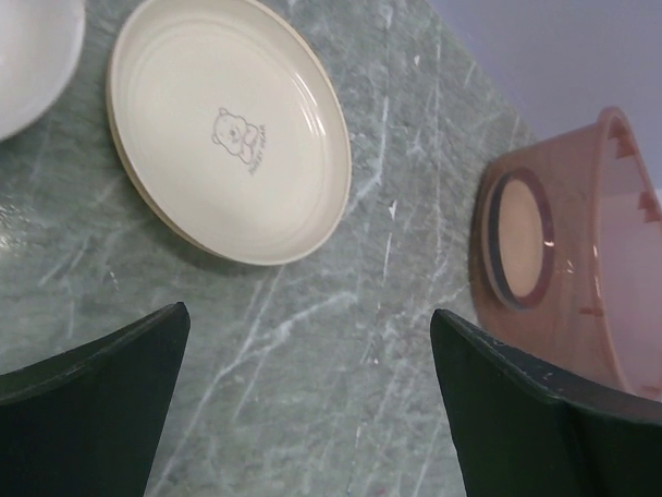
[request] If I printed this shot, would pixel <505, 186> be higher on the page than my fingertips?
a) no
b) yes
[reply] b) yes
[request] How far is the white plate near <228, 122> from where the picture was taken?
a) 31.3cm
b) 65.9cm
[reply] a) 31.3cm
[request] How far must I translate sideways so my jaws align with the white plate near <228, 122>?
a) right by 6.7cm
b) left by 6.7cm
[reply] b) left by 6.7cm
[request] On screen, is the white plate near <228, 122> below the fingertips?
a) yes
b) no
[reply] b) no
